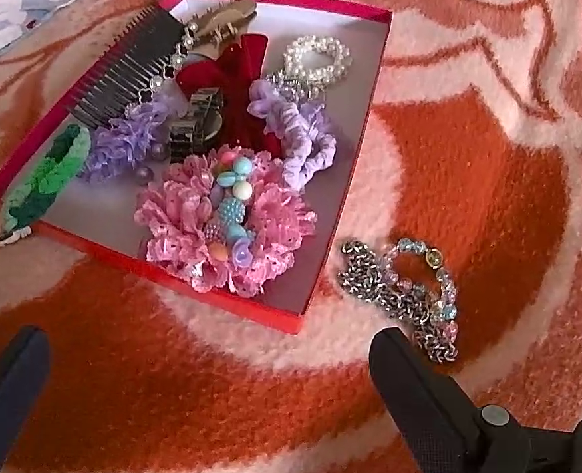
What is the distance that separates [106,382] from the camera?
0.577ft

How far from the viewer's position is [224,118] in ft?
0.843

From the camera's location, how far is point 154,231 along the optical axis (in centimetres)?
17.8

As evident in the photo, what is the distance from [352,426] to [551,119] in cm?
29.8

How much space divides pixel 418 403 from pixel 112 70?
0.261 metres

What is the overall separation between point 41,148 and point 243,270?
7.21 inches

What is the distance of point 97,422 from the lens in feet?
0.531

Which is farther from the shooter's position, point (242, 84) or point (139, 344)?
point (242, 84)

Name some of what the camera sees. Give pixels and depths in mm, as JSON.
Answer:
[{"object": "blanket", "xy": [498, 171], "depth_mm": 272}, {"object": "red box", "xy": [306, 246], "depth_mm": 200}]

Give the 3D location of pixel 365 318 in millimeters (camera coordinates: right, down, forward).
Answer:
(40, 43, 211)

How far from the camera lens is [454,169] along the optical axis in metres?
0.263

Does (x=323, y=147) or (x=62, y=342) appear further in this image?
(x=323, y=147)

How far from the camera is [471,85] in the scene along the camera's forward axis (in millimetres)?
309

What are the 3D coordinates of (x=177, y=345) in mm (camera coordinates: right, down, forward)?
(-55, 55, 193)

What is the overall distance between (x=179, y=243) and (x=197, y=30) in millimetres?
201

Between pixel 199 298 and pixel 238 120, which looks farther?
pixel 238 120

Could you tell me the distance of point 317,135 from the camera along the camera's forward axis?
239 mm

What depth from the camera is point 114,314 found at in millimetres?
199
